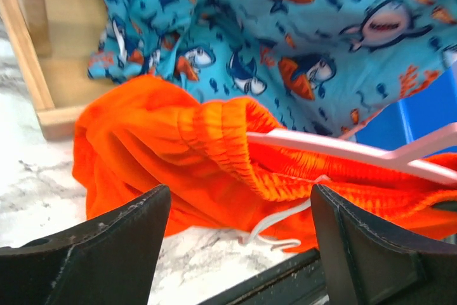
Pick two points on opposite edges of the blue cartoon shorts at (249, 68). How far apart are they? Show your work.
Physical span ≈ 36.7 cm
Opposite edges: (89, 68), (446, 68)
Apparent span = 446 - 89 = 357 px
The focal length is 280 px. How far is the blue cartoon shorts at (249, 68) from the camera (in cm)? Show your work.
Depth = focal length * physical span / apparent span = 280 * 36.7 / 357 = 28.8 cm
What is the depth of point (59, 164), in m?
0.306
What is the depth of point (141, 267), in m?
0.108
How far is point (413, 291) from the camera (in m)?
0.058
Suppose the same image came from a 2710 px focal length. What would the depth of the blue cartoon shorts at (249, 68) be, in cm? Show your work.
Depth = focal length * physical span / apparent span = 2710 * 36.7 / 357 = 278.6 cm
